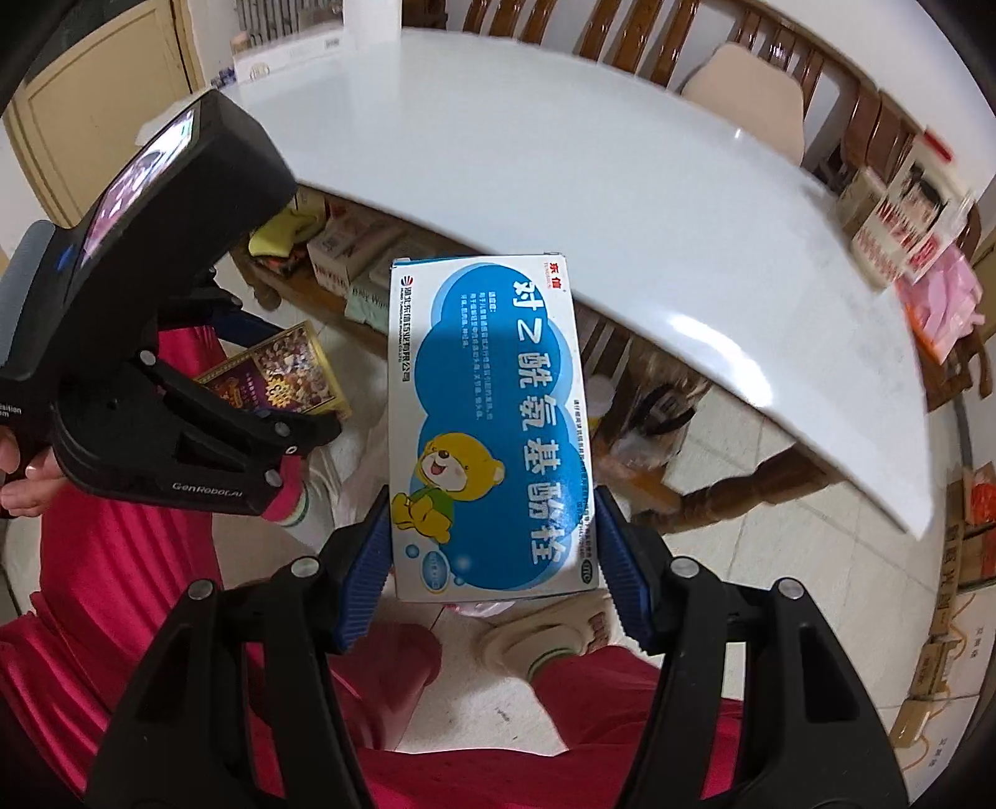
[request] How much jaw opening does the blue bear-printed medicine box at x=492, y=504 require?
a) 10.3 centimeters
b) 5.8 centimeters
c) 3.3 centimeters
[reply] b
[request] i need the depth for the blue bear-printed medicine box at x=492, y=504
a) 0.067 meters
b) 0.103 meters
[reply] b
